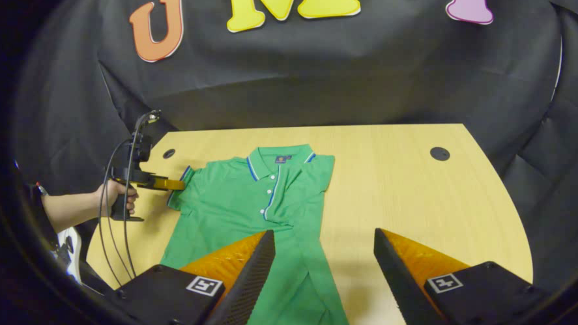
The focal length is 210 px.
Input: Estimate depth: the light wooden table at x=398, y=190. Report lengths in millimetres.
Output: 391 millimeters
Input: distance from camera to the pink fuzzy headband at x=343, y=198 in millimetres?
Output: No pink fuzzy headband in this image
Input: From where this photo was taken, how far away is the spot at x=437, y=187 in millimetres?
Output: 367 millimeters
Input: How far away from the viewer does the spot at x=380, y=155 sit in millimetres?
Output: 479 millimeters
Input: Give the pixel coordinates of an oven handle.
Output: Oven handle not found
